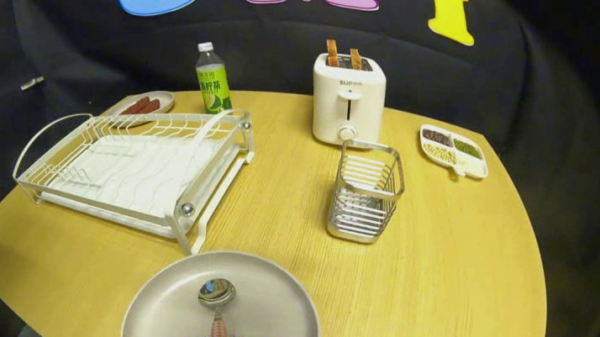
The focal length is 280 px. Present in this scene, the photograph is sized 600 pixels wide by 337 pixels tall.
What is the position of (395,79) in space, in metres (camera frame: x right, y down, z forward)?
(0.298, -0.315, 0.753)

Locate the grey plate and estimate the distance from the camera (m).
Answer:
(258, 309), 0.242 m

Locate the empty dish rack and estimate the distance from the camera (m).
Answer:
[136,171], 0.421 m

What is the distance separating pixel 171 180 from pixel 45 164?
302mm

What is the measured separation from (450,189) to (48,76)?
1.325 meters

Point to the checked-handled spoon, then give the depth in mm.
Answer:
[217, 302], 235 mm

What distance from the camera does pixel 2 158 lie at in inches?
21.30

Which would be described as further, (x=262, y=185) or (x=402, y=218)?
(x=262, y=185)

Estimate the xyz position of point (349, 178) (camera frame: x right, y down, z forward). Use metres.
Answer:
(0.073, 0.014, 0.406)

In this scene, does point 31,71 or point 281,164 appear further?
point 31,71

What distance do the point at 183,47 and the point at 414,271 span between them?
34.12 inches

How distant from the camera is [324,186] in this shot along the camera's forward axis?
1.366 ft

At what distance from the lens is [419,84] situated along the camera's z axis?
750 mm

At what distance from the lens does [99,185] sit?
1.274ft

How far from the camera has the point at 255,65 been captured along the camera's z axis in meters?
0.772

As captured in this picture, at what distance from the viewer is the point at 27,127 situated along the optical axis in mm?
642

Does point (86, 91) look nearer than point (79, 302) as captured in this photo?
No

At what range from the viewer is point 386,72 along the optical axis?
0.742 meters

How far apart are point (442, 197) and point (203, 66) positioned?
51.2 centimetres

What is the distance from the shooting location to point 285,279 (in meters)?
0.257
